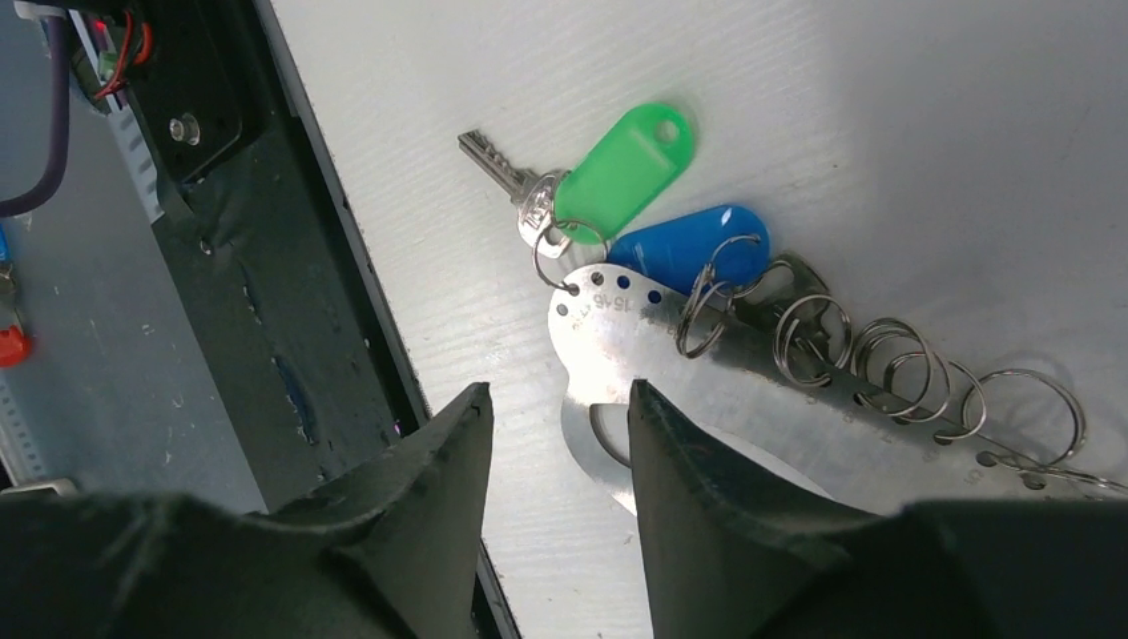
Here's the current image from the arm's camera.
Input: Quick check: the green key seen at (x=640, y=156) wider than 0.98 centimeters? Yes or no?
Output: Yes
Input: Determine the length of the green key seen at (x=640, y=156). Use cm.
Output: 4.2 centimeters end to end.
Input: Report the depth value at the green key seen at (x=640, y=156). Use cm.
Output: Approximately 15.9 centimeters.
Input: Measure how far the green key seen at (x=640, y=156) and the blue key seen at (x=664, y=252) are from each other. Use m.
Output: Roughly 0.028 meters in a straight line.
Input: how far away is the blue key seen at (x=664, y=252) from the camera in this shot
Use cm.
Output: Roughly 16.5 centimeters from the viewpoint.
